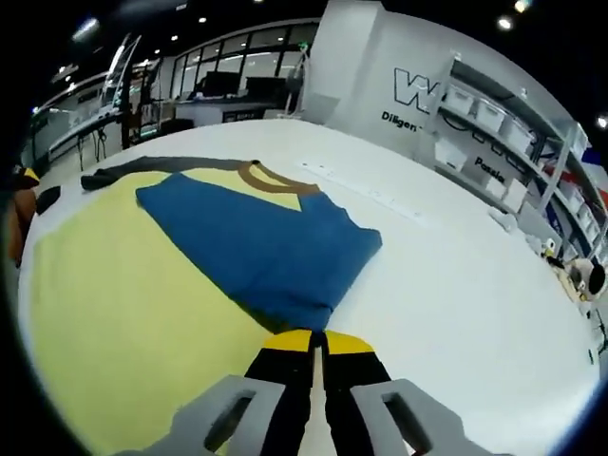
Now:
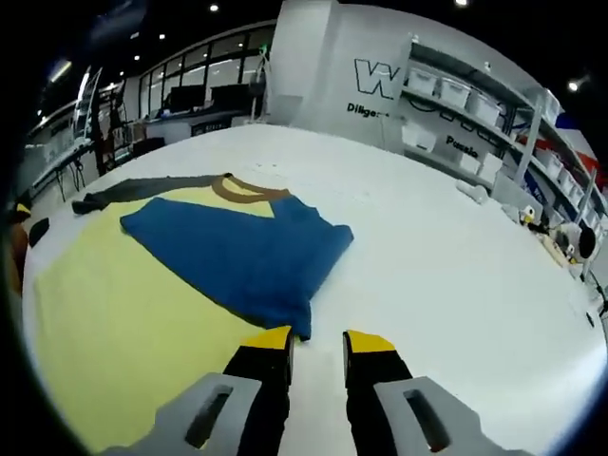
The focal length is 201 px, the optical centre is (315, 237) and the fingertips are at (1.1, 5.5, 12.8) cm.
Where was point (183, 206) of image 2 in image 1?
[205, 187]
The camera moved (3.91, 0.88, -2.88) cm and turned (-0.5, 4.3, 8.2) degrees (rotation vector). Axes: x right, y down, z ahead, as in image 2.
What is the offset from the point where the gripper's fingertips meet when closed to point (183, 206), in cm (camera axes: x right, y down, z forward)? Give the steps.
In image 1: (205, 187)
Lens distortion: too large to triangulate
Depth by eye ≈ 23.7 cm
Right of the camera ≈ -18.5 cm
Down from the camera ≈ -4.4 cm
From the fingertips = (right, down, depth) − fingertips = (-18.5, -4.4, 23.7) − (1.1, 5.5, 12.8) = (-19.6, -9.9, 10.9) cm
Between the fingers? no
